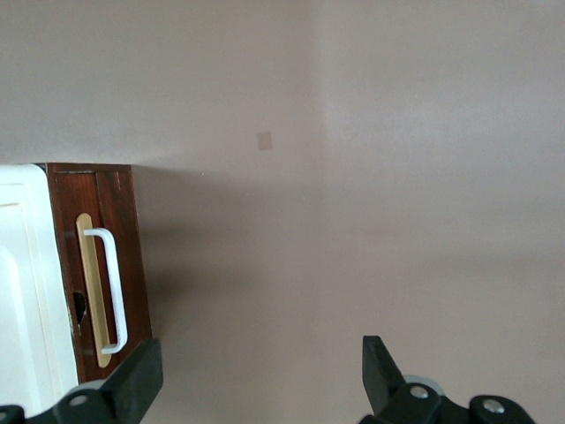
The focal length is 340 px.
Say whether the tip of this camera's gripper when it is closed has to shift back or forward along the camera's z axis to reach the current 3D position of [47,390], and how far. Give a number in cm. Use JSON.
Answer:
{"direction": "forward", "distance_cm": 19.6}

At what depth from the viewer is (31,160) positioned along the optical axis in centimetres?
57.6

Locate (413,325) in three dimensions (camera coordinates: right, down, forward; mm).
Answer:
(237, 199, 629)

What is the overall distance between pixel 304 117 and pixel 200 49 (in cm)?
19.8

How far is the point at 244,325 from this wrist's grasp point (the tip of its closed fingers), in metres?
0.490

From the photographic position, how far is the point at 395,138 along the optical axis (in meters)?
0.574

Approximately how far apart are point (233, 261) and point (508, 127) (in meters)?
0.522

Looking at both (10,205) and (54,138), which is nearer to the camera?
(10,205)

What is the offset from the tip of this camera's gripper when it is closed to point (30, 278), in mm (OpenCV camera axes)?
(-247, 10, 183)

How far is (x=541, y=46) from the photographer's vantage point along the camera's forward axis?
552mm

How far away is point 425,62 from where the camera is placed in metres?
0.555

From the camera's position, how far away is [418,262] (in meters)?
0.609

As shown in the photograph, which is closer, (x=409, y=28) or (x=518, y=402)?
(x=409, y=28)

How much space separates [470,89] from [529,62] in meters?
0.101

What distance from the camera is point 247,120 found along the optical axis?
22.36 inches

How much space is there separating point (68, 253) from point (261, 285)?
1.019 feet

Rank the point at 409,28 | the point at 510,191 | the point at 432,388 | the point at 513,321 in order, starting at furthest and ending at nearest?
the point at 513,321 > the point at 510,191 > the point at 409,28 > the point at 432,388

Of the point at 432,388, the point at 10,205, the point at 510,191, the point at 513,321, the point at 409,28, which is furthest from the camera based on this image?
the point at 513,321

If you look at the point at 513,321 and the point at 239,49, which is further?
the point at 513,321

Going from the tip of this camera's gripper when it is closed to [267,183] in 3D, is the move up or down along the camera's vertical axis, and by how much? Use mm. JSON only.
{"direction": "up", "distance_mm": 110}

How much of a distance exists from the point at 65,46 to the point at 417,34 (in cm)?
56.6

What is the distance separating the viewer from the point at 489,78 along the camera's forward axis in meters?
0.559

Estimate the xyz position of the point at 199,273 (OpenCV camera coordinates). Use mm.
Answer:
(-153, 100, 610)

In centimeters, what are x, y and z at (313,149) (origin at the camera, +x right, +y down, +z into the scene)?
(4.8, -11.4, 57.6)

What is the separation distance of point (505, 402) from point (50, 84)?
0.696 metres

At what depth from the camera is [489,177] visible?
1.921 ft

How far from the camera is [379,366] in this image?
0.390 ft
